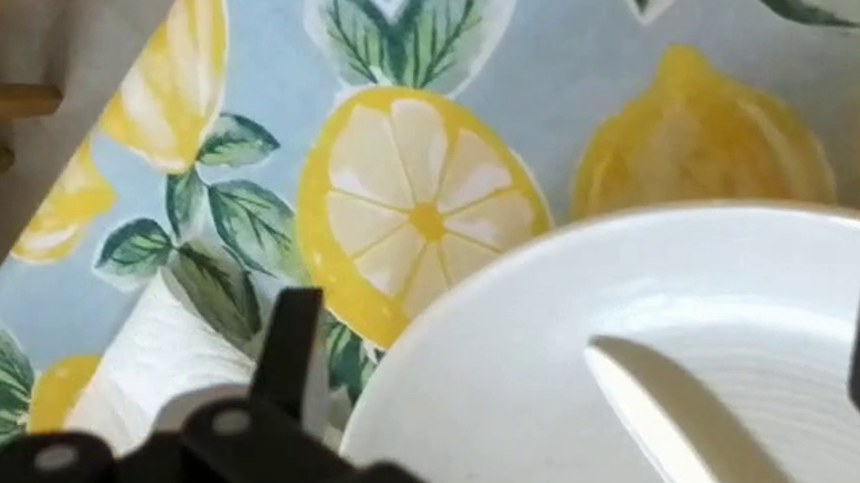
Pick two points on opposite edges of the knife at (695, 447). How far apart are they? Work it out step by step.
Physical size ≈ 2.2 cm
Endpoints: (661, 477), (733, 416)
Apparent size = √((733 − 661)² + (477 − 416)²) = 94 px
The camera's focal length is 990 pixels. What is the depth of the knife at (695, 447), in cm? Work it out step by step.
Depth = focal length × physical size ÷ apparent size = 990 × 2.2 ÷ 94 = 23.2 cm
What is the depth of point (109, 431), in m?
0.342
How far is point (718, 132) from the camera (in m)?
0.225
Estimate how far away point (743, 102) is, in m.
0.220
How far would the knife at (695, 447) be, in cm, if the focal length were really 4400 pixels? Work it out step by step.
Depth = focal length × physical size ÷ apparent size = 4400 × 2.2 ÷ 94 = 103.0 cm
